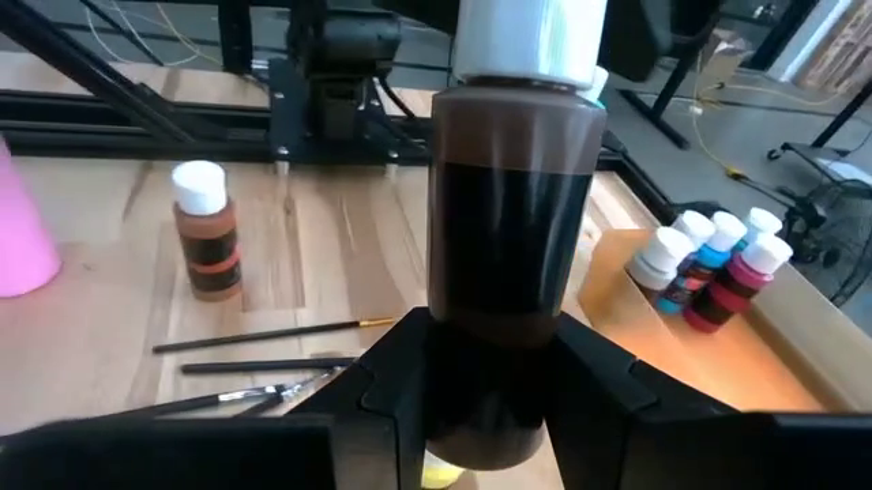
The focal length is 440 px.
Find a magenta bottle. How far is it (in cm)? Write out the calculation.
Position in the image: (743, 278)
Endpoints: (698, 328), (779, 238)
Span in the image = sqrt((779 - 698)^2 + (328 - 238)^2) = 121 px
True span: about 10.2 cm
Depth = focal length * true span / span in the image = 440 * 10.2 / 121 = 37.1 cm
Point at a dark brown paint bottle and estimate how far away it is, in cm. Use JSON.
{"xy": [205, 213], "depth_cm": 26.2}
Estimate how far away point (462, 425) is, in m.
0.09
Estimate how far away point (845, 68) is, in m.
4.29
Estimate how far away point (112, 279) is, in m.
0.30
